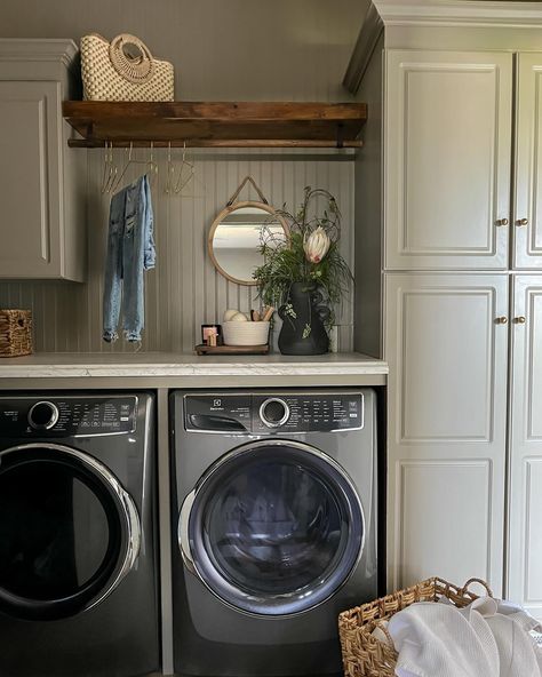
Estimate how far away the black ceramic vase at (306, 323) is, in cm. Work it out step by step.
Edge pixels: (302, 283), (302, 355)
Actual size ≈ 28.6 cm
Size in the image = 355 − 283 = 72 px
Focal length ≈ 520 px
Distance = focal length × actual size / size in the image = 520 × 28.6 / 72 = 206.6 cm
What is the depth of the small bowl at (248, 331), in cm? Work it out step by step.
Edge pixels: (222, 332), (269, 332)
Actual size ≈ 19.1 cm
Size in the image = 269 − 222 = 47 px
Distance = focal length × actual size / size in the image = 520 × 19.1 / 47 = 211.3 cm
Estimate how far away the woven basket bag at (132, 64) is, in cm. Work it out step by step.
Edge pixels: (81, 69), (174, 69)
Actual size ≈ 38.1 cm
Size in the image = 174 − 81 = 93 px
Distance = focal length × actual size / size in the image = 520 × 38.1 / 93 = 213.0 cm
